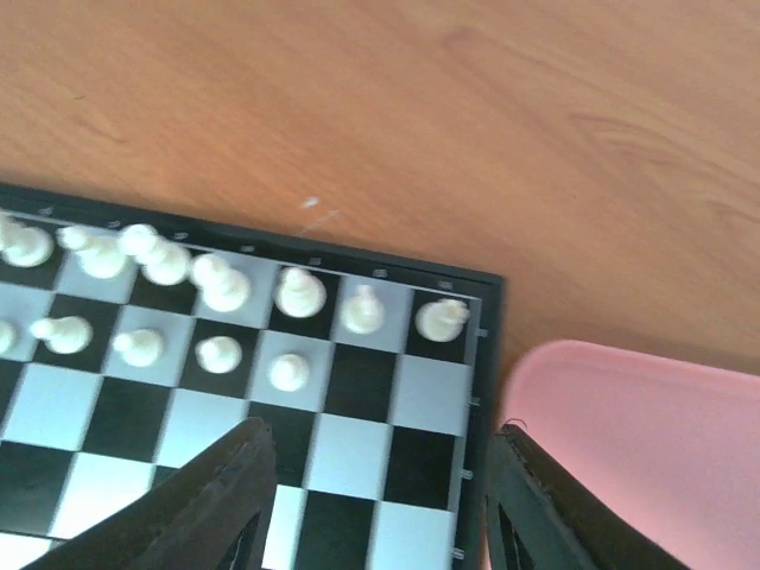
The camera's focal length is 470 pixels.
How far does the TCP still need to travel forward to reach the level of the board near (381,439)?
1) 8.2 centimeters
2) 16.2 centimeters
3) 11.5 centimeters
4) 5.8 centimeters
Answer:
1
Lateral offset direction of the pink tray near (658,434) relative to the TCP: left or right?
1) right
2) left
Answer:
1
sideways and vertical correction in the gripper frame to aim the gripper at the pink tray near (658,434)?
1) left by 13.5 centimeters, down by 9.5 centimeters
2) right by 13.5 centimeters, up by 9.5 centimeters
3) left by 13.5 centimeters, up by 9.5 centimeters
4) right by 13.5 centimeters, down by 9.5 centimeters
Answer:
4
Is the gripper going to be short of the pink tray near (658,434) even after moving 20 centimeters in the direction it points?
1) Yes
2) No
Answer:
2
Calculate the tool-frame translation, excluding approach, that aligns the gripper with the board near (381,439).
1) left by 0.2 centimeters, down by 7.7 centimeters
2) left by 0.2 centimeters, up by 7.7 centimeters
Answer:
1
